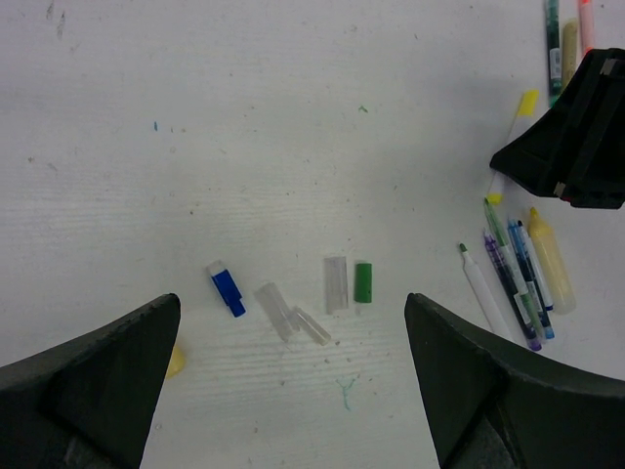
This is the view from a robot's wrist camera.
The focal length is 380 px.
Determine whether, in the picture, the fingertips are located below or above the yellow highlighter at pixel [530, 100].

The fingertips appear below the yellow highlighter at pixel [530, 100] in the picture.

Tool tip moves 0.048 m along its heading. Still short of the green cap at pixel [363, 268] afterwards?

yes

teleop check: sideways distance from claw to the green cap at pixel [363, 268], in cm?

Should be 4.4 cm to the right.

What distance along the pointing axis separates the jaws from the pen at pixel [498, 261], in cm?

That'd be 12.8 cm.

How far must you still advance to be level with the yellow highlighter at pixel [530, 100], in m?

Something like 0.263 m.

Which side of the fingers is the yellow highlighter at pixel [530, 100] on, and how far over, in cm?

21.7 cm to the right, roughly.

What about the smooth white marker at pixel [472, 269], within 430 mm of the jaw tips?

yes

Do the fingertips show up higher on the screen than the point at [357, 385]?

Yes.

